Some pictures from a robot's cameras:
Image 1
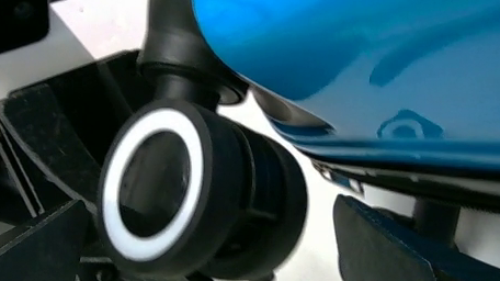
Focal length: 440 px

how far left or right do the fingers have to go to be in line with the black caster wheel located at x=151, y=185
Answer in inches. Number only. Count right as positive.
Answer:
-0.6
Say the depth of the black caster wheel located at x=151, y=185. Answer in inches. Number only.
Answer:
5.1
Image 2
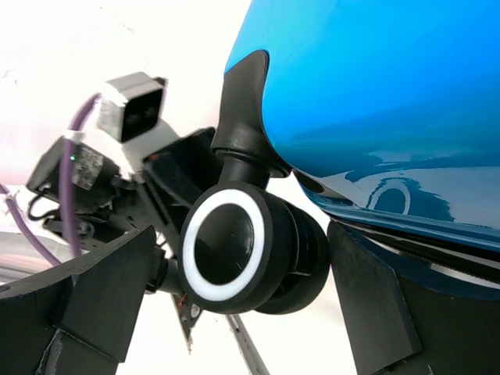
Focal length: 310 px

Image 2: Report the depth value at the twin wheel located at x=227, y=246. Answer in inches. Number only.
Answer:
5.2
